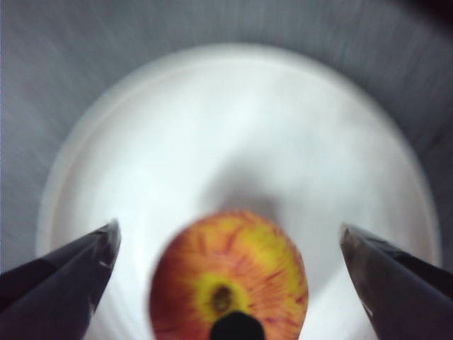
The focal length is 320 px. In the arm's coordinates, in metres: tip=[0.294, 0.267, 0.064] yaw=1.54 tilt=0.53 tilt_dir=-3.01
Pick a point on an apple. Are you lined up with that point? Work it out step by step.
Apple: at (230, 280)
Where the gripper would land: (231, 230)
Gap right in the image ~ 0.002 m
Gap up in the image ~ -0.017 m
Image right, in the arm's axes = (cos(yaw), sin(yaw)) = (cos(1.54), sin(1.54)) = (0.031, 1.000)
Image up, in the arm's axes = (-sin(yaw), cos(yaw)) = (-1.000, 0.031)
Move = gap right * image right + gap up * image up = 0.002 * (0.031, 1.000) + (-0.017) * (-1.000, 0.031) = (0.017, 0.001) m
Goal = tip + move = (0.294, 0.267) + (0.017, 0.001) = (0.311, 0.268) m
Distance to move = sqrt(0.017**2 + 0.001**2) = 0.017 m
Lined up (within 0.02 m)? 0.017 < 0.02, so yes
